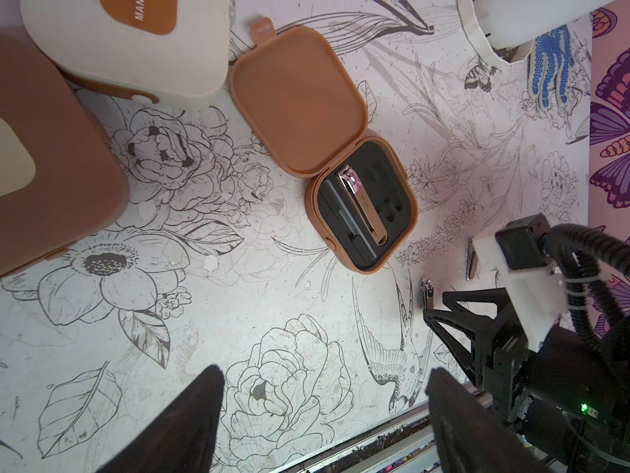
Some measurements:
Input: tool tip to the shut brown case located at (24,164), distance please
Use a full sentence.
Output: The shut brown case located at (24,164) sits 19.1 cm from the gripper's fingertips.
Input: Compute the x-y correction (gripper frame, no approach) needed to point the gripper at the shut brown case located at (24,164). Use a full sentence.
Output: To line the gripper up with the shut brown case located at (24,164) in its own frame, it should move 16.4 cm to the left and 5.5 cm up.
